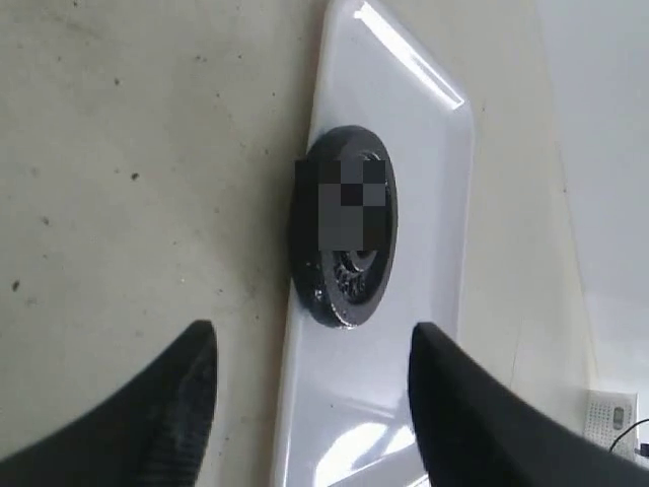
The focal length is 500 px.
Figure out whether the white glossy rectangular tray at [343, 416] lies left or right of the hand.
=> Right
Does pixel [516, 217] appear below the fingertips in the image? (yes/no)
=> No
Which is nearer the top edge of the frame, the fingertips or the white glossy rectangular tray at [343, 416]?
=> The fingertips
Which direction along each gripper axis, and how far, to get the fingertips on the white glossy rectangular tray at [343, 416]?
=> 0.012 meters to the right, 0.110 meters down, 0.103 meters forward
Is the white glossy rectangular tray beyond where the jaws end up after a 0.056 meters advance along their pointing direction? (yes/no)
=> Yes
